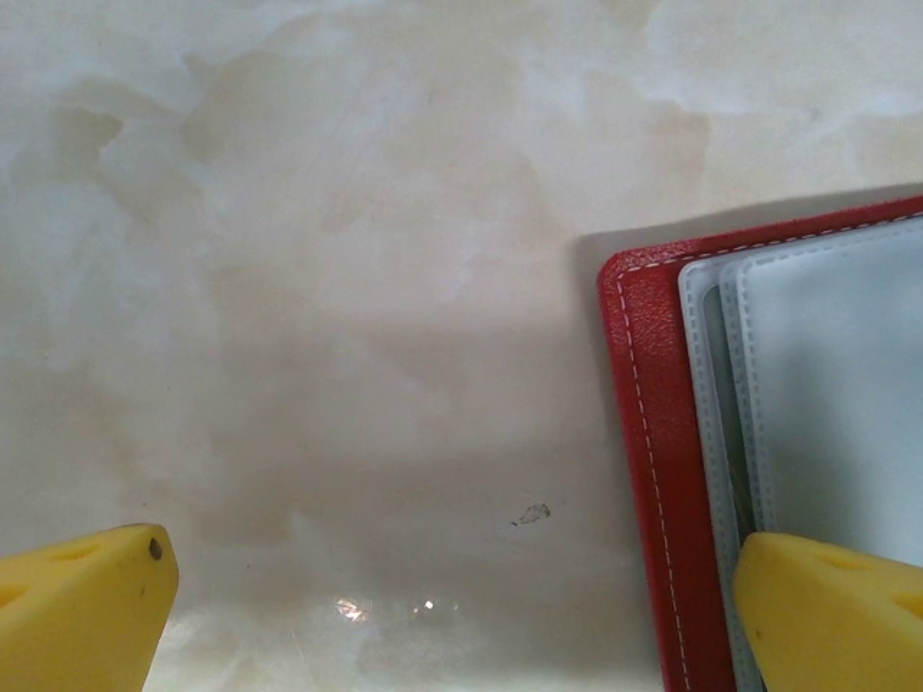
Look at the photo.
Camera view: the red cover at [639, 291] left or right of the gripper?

right

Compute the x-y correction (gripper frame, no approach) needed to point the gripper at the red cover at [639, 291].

right by 3.1cm, up by 3.8cm

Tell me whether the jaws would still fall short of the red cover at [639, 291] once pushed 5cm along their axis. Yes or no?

no

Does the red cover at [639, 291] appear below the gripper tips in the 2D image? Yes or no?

no

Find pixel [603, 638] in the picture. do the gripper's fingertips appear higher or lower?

higher

